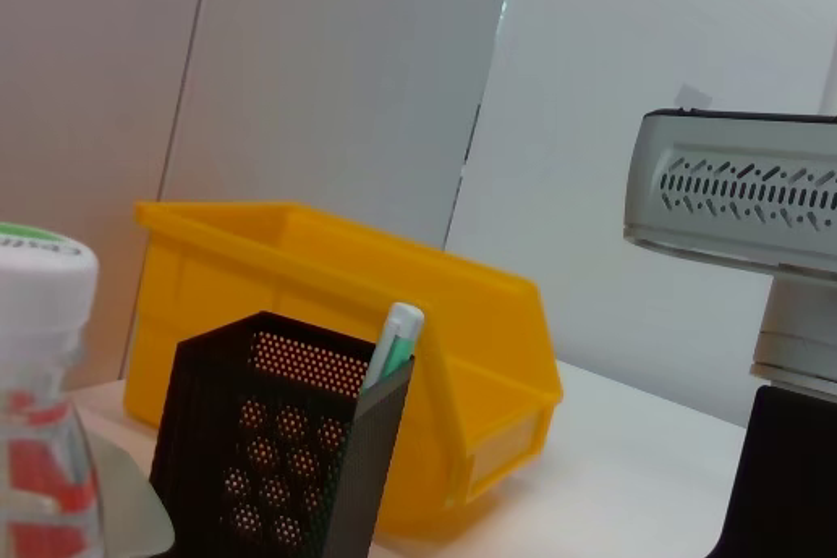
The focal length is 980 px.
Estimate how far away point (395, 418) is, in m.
0.404
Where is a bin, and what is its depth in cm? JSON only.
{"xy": [470, 367], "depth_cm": 59.7}
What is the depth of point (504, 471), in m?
0.530
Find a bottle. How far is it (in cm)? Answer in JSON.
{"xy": [41, 367], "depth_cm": 17.5}
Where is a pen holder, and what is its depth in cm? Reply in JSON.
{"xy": [276, 481], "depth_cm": 35.7}
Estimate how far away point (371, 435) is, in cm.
37.4
